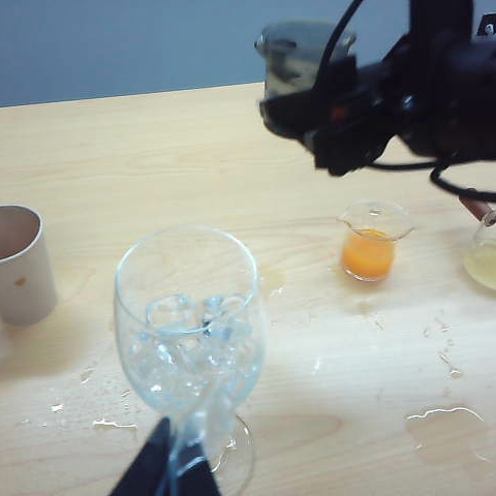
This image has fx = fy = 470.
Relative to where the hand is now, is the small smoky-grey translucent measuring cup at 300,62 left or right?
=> Right for the small smoky-grey translucent measuring cup at 300,62.
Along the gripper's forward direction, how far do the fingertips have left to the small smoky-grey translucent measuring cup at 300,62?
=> Approx. 251 millimetres.
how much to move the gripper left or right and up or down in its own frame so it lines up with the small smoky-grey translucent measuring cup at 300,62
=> The alignment correction needed for the small smoky-grey translucent measuring cup at 300,62 in the gripper frame is 57 millimetres right and 39 millimetres up.
